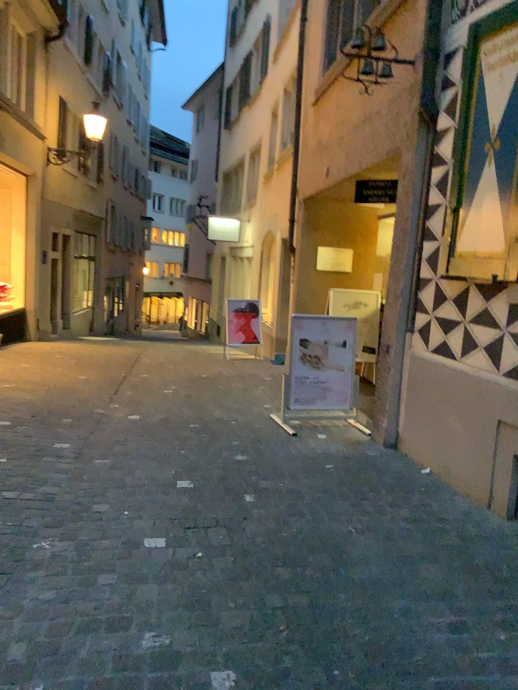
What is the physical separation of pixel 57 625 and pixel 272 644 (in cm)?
79

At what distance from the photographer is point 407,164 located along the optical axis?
443 centimetres

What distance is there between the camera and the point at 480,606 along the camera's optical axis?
7.77 feet

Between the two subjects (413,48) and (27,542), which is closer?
(27,542)

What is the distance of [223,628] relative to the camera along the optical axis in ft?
6.95

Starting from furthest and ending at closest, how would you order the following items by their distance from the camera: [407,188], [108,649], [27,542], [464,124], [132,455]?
[407,188]
[132,455]
[464,124]
[27,542]
[108,649]

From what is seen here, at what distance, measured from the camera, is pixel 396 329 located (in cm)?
457

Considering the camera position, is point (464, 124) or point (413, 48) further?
point (413, 48)

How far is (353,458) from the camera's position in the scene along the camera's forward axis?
4340mm

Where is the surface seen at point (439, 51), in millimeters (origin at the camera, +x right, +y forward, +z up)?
(1316, 4141, 2074)

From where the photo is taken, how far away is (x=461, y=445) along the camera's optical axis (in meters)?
3.70

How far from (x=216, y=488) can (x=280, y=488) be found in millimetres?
411

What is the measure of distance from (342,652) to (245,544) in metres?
0.84

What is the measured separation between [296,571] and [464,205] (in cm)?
255

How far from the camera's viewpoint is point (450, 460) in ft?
12.5

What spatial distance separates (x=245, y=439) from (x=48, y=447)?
1.53 metres

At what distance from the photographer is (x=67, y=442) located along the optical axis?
426 centimetres

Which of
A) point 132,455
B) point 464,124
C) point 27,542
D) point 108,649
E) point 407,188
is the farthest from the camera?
point 407,188

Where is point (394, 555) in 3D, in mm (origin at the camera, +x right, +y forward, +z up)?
(655, 2754, -1050)

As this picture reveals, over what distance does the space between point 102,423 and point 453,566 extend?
3.12 m

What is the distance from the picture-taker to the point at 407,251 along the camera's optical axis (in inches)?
173

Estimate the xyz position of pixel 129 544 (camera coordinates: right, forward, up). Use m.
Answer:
(-0.61, 2.73, -0.99)
